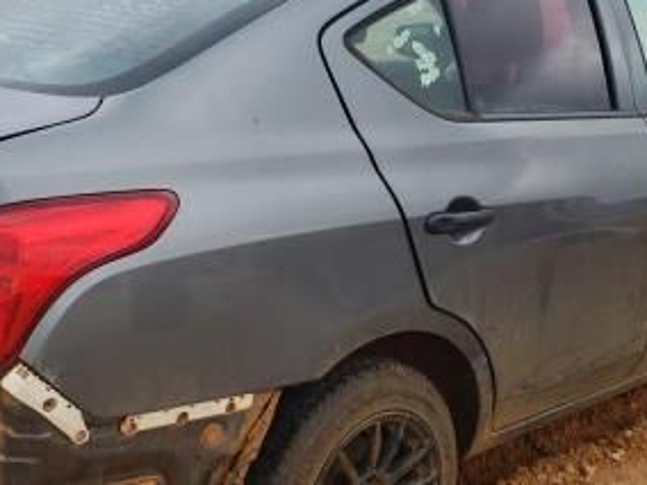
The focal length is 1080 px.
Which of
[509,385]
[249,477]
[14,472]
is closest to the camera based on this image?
[14,472]

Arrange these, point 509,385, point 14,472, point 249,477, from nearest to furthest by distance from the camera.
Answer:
point 14,472
point 249,477
point 509,385

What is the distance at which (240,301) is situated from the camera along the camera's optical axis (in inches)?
82.3

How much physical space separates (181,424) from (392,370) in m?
0.59

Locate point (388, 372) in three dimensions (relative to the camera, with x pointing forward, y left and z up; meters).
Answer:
(2.46, -0.15, -0.30)

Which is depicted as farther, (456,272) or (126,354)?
(456,272)

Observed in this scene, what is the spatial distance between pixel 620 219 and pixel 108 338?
1532 mm

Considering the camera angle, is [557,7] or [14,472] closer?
[14,472]

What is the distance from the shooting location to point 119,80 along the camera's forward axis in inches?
87.0

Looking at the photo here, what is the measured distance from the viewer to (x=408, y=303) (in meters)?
2.40

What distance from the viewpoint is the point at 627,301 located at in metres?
3.00

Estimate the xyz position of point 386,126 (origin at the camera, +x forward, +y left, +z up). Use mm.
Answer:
(2418, -141, 261)

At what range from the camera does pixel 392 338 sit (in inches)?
98.4

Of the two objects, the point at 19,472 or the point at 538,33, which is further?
the point at 538,33

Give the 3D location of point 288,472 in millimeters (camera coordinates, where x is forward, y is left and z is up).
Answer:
(2302, 76, -491)

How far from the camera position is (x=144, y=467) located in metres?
2.07

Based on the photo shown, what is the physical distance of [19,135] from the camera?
2013 millimetres

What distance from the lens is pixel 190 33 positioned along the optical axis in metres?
2.34

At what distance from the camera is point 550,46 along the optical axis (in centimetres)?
289

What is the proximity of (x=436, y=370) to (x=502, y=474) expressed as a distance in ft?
2.96

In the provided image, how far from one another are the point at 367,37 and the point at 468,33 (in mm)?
345

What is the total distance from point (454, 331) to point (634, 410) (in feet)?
5.27

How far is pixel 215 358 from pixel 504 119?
105 cm
